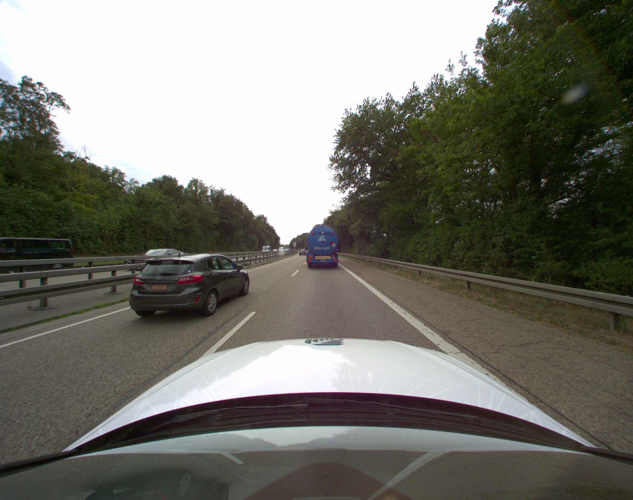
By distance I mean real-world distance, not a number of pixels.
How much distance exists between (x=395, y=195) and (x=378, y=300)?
19.5 m

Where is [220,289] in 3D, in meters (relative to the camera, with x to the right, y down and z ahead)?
(-2.61, 1.05, 6.12)

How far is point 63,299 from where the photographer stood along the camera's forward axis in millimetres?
6969

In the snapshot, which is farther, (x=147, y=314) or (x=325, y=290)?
(x=325, y=290)

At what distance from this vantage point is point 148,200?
32601 millimetres

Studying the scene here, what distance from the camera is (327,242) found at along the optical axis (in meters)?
17.6

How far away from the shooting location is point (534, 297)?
246 inches

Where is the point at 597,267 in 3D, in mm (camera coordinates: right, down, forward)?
(7238, 499, 6193)

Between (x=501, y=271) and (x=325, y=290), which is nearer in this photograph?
(x=325, y=290)

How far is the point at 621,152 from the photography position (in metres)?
5.16

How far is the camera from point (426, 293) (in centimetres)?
795

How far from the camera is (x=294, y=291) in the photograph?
8566 mm

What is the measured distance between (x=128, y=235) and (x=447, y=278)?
34910mm

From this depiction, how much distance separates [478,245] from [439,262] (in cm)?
418

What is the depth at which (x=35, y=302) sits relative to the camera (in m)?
6.22

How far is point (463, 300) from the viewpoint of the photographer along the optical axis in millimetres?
6791

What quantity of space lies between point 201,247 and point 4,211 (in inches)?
1162

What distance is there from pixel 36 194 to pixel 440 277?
32978 mm

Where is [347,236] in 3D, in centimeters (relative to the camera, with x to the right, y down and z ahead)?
(636, -288, 5592)

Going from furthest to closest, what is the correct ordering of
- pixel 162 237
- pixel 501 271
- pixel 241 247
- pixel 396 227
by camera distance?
pixel 241 247 → pixel 162 237 → pixel 396 227 → pixel 501 271

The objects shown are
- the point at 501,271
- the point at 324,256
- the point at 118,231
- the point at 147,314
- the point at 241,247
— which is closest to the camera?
the point at 147,314

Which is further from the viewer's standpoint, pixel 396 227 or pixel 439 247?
pixel 396 227

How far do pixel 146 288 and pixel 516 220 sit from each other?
38.3 feet
